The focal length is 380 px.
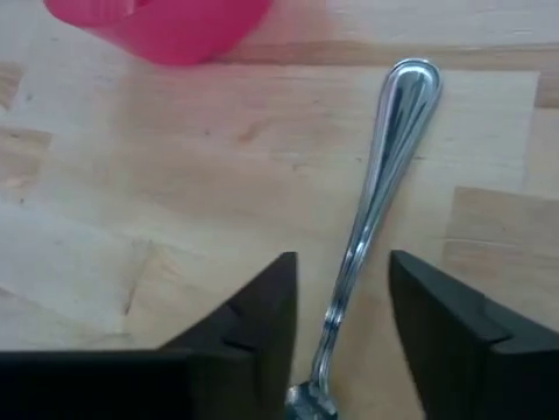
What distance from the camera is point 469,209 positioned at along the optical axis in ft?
0.39

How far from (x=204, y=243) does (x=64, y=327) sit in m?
0.08

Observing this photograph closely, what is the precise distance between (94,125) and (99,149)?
0.052 ft

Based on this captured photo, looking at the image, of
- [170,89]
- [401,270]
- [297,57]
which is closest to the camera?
[401,270]

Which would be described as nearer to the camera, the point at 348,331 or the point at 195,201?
the point at 348,331

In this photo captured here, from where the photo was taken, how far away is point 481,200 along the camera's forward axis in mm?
119

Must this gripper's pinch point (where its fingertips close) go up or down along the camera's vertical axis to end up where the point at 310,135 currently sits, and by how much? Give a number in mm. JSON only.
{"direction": "up", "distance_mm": 47}

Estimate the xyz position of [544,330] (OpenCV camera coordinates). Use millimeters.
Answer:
(44, 20, 60)

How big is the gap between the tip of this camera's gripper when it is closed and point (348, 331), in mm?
32

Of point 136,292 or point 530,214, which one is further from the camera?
point 136,292

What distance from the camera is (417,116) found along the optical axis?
0.434ft

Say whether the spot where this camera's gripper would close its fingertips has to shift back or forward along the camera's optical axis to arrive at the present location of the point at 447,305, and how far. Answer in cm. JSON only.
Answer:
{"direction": "back", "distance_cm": 3.8}

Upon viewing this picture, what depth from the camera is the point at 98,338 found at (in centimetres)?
17.7

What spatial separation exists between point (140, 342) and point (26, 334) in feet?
0.24

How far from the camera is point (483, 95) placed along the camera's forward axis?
12.6 cm

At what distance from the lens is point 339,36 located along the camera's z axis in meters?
0.16

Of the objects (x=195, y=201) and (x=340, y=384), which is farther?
(x=195, y=201)

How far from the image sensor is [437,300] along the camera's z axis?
7.2cm

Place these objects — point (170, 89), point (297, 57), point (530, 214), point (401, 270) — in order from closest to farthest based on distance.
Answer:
point (401, 270) < point (530, 214) < point (297, 57) < point (170, 89)

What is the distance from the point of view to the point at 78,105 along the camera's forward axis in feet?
0.72

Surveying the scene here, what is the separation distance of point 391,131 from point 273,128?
0.05 meters

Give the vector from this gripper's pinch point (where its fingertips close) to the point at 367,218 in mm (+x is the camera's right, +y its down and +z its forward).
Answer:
(10, -15, 24)

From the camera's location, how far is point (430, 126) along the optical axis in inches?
5.18

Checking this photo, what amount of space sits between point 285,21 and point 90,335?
0.17 meters

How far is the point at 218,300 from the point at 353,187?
0.07 meters

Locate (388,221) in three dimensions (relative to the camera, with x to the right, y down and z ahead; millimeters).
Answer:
(38, 4, 131)

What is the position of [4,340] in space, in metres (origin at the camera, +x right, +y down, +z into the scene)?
(-0.137, 0.065, 0.203)
